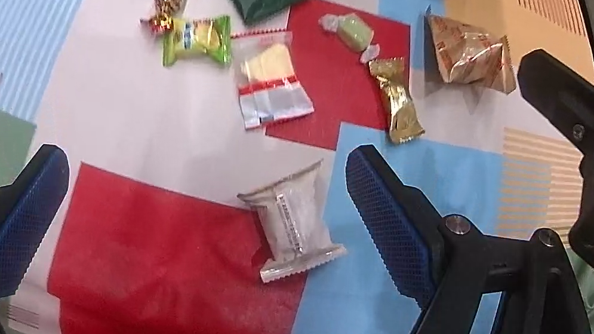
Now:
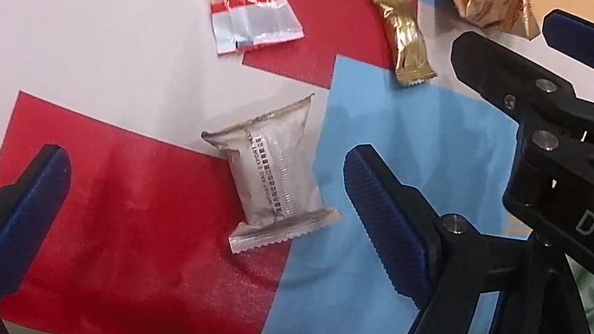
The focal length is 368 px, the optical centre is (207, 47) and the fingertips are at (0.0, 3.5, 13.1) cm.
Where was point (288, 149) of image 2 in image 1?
[304, 203]
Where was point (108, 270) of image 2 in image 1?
[161, 302]
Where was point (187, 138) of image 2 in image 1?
[225, 196]
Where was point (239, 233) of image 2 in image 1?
[267, 268]
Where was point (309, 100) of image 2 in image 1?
[319, 163]
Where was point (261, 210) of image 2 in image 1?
[284, 249]
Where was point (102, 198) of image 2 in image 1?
[156, 246]
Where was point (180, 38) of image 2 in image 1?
[214, 116]
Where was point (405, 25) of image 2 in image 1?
[397, 93]
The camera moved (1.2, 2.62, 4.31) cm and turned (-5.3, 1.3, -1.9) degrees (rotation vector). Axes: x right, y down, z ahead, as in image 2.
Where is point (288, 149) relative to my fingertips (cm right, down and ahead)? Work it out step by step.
Match in image 1: (304, 203)
Lens distortion: too large to triangulate
Depth ≈ 14.5 cm
Right of the camera ≈ 3.4 cm
Down from the camera ≈ 4.2 cm
From the fingertips = (right, down, depth) − fingertips = (3.4, 4.2, 14.5) − (0.0, 3.5, 13.1) = (3.4, 0.7, 1.4) cm
Between the fingers? maybe
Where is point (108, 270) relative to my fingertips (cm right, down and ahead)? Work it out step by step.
Match in image 1: (161, 302)
Lens distortion: too large to triangulate
Depth ≈ 14.8 cm
Right of the camera ≈ -4.7 cm
Down from the camera ≈ 10.7 cm
From the fingertips = (right, down, depth) − fingertips = (-4.7, 10.7, 14.8) − (0.0, 3.5, 13.1) = (-4.7, 7.2, 1.7) cm
Between the fingers? no
